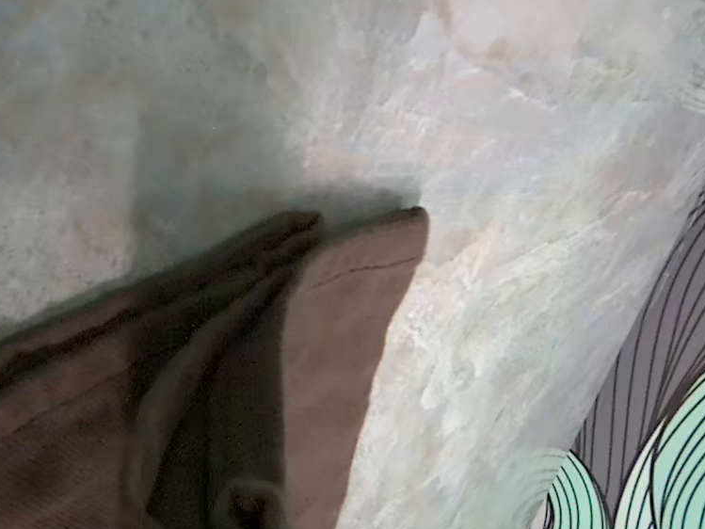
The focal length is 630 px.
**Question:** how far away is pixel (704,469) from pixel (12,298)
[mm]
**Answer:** approximately 648 millimetres

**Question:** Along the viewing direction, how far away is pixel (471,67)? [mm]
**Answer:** approximately 208 millimetres

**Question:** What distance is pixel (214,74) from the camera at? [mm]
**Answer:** approximately 131 millimetres

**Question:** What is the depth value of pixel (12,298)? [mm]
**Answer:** approximately 119 millimetres

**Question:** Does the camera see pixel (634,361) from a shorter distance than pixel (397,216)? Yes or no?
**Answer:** no

